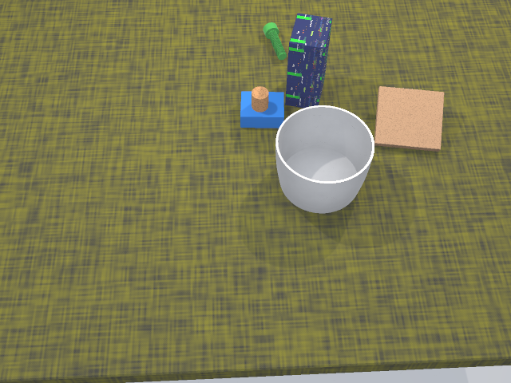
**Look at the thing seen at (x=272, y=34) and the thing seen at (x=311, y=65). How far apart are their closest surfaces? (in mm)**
36

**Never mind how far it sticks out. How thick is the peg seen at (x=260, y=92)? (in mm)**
26

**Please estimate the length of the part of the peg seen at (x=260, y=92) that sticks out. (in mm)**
30

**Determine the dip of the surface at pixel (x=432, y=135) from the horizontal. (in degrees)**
23

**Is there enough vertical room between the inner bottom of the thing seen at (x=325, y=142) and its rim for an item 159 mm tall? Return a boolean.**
False

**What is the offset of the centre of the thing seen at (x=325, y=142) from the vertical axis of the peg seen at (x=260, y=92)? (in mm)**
149

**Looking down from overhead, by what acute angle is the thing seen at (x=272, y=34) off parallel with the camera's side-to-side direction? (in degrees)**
74

